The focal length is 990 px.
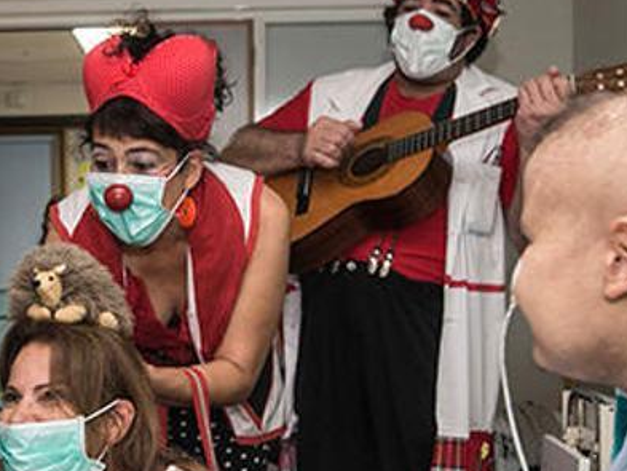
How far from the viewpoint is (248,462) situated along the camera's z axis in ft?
6.55

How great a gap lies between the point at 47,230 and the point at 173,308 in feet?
1.08

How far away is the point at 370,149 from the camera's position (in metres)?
2.49

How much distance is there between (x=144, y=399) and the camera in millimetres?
1562

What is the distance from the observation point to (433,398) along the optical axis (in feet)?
7.96

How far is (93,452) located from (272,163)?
4.14 ft

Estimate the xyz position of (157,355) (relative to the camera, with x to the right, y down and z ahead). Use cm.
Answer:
(-31, 24, 193)

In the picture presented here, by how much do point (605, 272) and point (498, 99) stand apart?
6.00 ft

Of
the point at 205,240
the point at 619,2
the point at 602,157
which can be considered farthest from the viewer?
the point at 619,2

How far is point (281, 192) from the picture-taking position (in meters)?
2.59

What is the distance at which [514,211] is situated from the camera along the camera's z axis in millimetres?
2544

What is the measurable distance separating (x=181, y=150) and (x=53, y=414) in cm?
62

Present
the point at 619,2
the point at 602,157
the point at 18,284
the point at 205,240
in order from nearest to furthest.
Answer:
the point at 602,157, the point at 18,284, the point at 205,240, the point at 619,2

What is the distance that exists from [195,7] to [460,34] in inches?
69.7

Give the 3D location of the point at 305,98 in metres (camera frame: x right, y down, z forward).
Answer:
(-0.02, -0.37, 2.68)

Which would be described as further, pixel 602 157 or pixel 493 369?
pixel 493 369

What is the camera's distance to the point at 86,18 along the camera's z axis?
3982 mm

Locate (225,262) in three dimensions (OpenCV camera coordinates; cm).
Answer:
(-17, 5, 189)

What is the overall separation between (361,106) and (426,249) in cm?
44

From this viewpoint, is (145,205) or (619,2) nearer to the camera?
(145,205)

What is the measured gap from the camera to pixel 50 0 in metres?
3.98

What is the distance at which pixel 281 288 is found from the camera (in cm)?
198

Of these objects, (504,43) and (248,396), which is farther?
(504,43)
